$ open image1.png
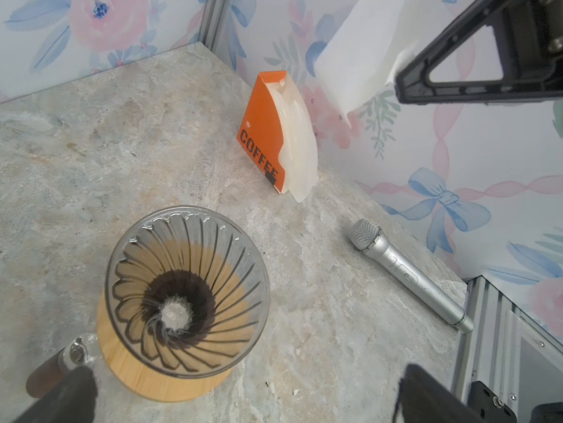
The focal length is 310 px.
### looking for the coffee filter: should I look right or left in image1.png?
Right.

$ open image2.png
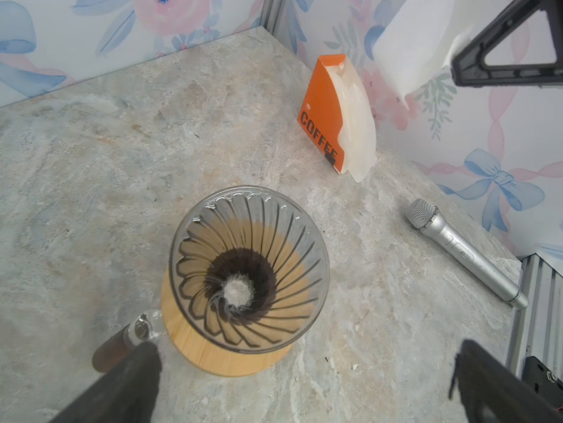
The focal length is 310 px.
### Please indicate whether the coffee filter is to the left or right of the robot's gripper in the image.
Right.

